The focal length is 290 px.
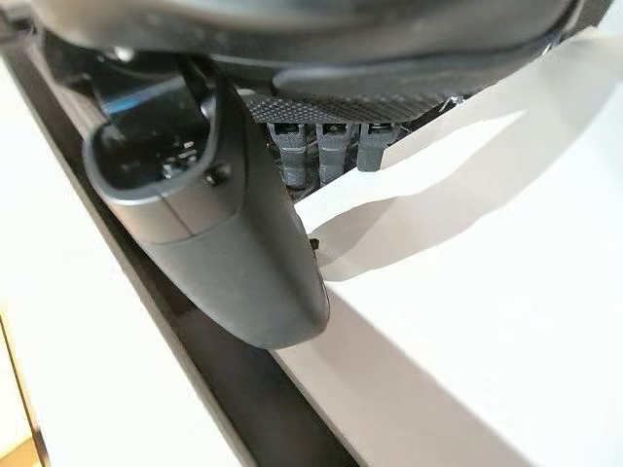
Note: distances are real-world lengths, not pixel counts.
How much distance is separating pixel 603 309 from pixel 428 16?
148 millimetres

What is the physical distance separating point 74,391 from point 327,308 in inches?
3.69

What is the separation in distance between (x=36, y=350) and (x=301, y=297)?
10.6 cm

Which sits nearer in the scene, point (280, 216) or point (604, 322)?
point (280, 216)

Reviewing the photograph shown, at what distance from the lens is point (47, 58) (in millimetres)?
47

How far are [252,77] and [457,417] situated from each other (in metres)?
0.117

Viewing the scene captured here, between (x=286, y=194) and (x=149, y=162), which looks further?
(x=286, y=194)

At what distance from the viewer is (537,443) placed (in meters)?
0.094

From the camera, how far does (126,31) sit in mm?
43

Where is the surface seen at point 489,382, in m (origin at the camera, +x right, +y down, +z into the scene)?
(0.064, 0.050, 0.105)

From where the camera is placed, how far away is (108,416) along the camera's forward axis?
0.097 m

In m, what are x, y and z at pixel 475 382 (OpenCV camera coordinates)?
(0.059, 0.050, 0.105)

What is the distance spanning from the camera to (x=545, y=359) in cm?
11.0

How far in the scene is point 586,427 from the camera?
9.7cm

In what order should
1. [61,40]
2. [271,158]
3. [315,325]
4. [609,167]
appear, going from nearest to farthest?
[61,40], [271,158], [315,325], [609,167]

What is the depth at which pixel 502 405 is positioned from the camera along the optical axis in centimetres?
10.1

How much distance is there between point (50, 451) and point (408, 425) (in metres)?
0.121

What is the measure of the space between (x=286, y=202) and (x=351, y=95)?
27 millimetres

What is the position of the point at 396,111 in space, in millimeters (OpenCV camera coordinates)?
(22, -33, 74)

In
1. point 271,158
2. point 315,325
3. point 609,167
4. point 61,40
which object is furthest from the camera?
point 609,167

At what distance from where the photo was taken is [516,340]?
0.375 ft

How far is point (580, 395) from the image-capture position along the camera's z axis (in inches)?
4.04

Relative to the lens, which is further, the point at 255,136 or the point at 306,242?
the point at 306,242
